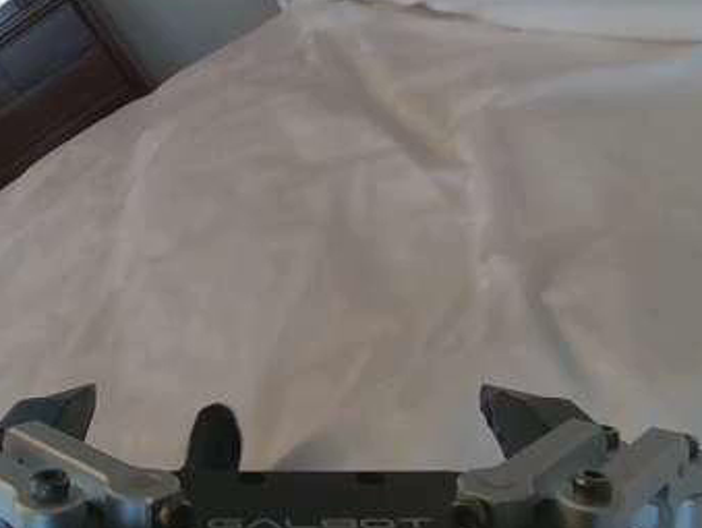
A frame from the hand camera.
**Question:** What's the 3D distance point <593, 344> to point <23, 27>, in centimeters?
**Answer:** The distance is about 286.8 cm.

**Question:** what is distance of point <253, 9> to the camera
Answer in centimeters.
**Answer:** Maybe 336.2 cm.

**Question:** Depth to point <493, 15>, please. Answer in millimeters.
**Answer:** About 715 mm.

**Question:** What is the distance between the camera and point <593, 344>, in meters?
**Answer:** Close to 0.328 m.

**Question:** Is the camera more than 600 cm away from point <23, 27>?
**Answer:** No.

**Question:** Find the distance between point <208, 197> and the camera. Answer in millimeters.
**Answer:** Approximately 722 mm.

